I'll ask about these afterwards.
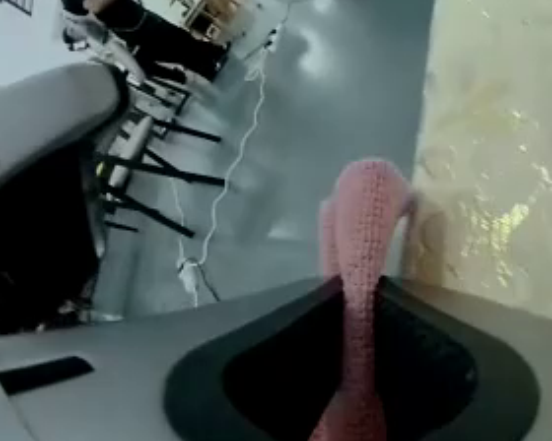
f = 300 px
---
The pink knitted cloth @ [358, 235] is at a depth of 9.9 centimetres.
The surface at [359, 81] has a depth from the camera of 84.1 centimetres.
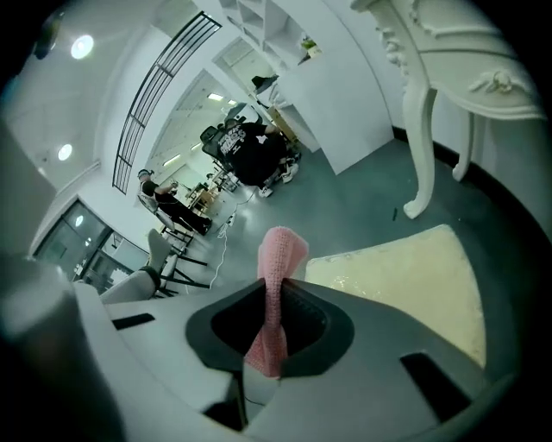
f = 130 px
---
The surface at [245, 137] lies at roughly 101.2 centimetres from the camera.
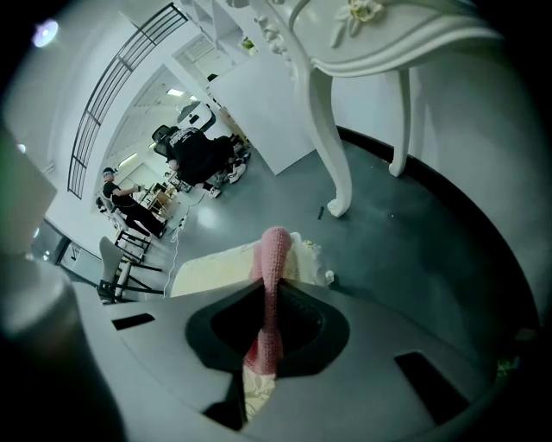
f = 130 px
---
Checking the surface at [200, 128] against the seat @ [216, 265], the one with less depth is the seat @ [216, 265].
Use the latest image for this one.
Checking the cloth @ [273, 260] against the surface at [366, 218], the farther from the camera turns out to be the surface at [366, 218].
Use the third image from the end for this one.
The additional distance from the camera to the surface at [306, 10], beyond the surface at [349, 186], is 128.5 centimetres.
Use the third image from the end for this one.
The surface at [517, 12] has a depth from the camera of 7.3 centimetres.
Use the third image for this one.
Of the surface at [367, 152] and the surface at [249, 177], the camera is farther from the surface at [249, 177].
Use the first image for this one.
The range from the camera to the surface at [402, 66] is 69.4 centimetres.
